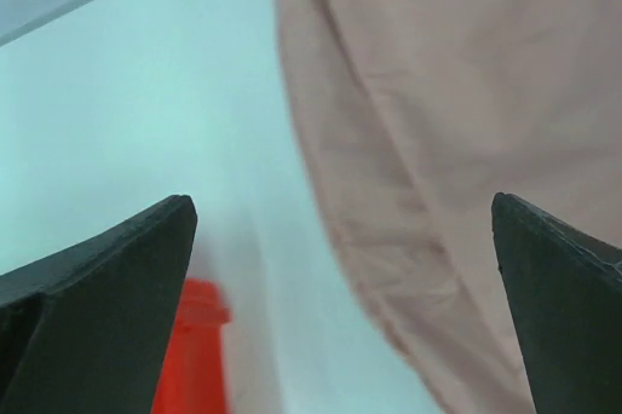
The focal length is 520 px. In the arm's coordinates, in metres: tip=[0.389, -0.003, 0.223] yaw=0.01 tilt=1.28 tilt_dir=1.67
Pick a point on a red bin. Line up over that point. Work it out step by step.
Red bin: at (191, 408)
Spot straight below the gripper: (424, 285)
Gap right in the picture ≈ -0.133 m
Gap up in the picture ≈ -0.071 m
Picture right, in the arm's axes = (cos(yaw), sin(yaw)) = (cos(0.01), sin(0.01)) = (1.000, 0.010)
Picture up, in the arm's axes = (-sin(yaw), cos(yaw)) = (-0.010, 1.000)
Move = gap right × picture right + gap up × picture up = -0.133 × (1.000, 0.010) + (-0.071) × (-0.010, 1.000) = (-0.132, -0.072) m
Target = tip + move = (0.389, -0.003) + (-0.132, -0.072) = (0.257, -0.075) m
Length of the move = √((-0.132)² + (-0.072)²) = 0.150 m
Lined up to begin with (within 0.02 m)? 0.150 ≥ 0.02, so no
